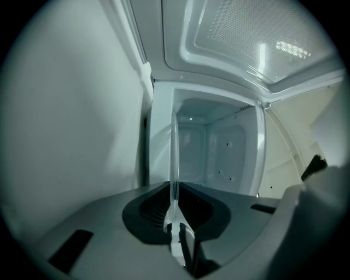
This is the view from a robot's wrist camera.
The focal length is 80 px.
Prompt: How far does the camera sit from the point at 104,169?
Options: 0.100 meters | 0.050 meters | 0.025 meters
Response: 0.050 meters

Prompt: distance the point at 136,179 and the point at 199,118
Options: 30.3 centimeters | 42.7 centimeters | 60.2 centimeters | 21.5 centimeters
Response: 30.3 centimeters

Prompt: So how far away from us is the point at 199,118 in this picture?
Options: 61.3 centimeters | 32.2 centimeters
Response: 32.2 centimeters

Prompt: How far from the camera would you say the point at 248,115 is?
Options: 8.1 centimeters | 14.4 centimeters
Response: 14.4 centimeters

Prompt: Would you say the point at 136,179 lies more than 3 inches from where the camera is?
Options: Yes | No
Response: Yes

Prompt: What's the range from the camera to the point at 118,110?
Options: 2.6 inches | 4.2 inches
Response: 2.6 inches

